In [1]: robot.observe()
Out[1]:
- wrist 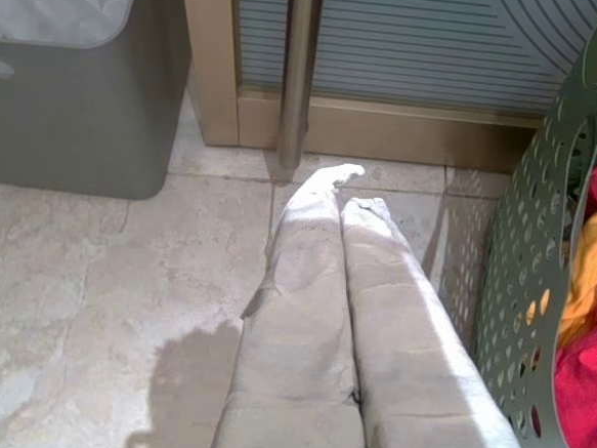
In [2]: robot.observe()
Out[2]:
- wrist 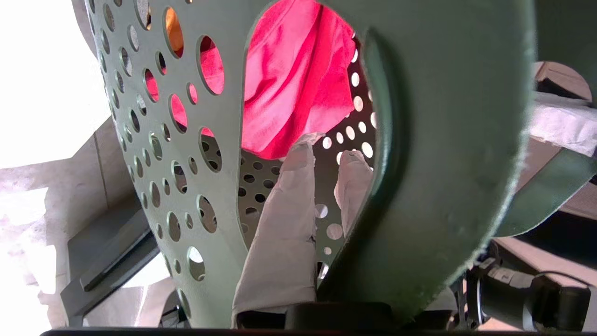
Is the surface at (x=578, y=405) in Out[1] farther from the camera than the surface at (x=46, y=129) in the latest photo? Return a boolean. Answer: True
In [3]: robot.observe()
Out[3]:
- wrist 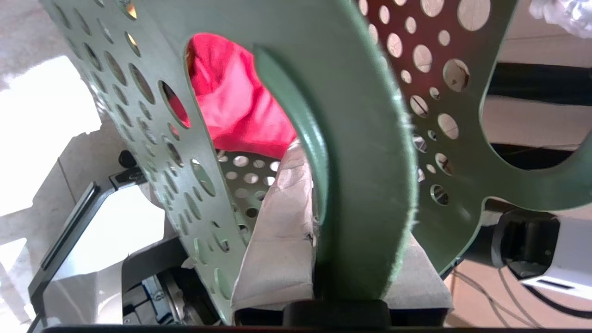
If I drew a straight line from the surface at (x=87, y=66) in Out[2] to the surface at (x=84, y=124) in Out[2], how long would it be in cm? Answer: Approximately 9 cm.
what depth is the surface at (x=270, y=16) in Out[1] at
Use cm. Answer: Approximately 60 cm.
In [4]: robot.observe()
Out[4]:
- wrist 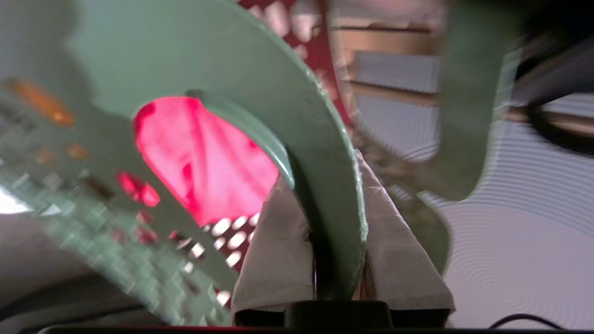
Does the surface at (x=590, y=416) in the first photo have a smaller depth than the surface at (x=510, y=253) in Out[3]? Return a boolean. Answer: False
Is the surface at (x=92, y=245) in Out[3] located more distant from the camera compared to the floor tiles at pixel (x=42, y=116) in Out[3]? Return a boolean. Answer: False
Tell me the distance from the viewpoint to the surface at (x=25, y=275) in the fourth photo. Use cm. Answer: Approximately 45 cm.
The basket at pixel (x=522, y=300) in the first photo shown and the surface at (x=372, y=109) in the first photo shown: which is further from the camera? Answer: The surface at (x=372, y=109) in the first photo shown.
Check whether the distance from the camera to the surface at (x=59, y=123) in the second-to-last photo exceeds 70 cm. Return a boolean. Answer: False
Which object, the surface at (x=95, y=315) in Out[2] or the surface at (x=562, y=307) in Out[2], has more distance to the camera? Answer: The surface at (x=562, y=307) in Out[2].
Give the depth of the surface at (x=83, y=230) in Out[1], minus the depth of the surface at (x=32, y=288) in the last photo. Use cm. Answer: 26 cm.
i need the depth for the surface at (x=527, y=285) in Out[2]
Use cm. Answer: Approximately 45 cm.
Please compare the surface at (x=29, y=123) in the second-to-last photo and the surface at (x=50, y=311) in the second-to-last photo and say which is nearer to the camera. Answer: The surface at (x=50, y=311) in the second-to-last photo.
